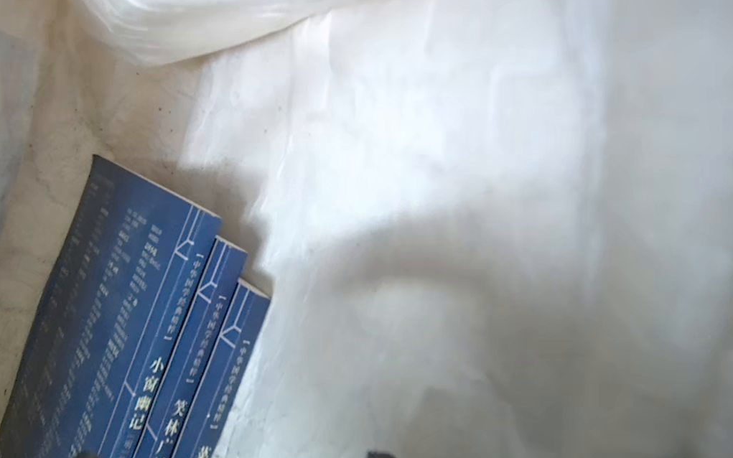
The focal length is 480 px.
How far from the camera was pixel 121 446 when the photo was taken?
0.450 ft

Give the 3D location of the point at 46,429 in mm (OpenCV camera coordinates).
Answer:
(-121, 72, 161)

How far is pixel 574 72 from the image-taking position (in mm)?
105

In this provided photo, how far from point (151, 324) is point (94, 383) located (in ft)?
0.123

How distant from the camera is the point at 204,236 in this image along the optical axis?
0.133 m

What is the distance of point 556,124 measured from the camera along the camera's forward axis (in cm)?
10.8

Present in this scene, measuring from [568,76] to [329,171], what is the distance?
0.067 metres

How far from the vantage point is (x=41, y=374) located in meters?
0.171

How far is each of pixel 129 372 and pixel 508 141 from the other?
121 millimetres

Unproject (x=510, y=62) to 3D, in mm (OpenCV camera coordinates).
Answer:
(28, -32, 110)

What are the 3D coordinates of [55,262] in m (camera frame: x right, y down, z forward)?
(-0.134, 0.014, 0.183)

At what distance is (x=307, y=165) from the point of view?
0.155 meters

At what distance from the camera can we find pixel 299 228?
0.507 feet

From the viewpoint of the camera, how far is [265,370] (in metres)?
0.153

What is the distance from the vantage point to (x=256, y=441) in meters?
0.151
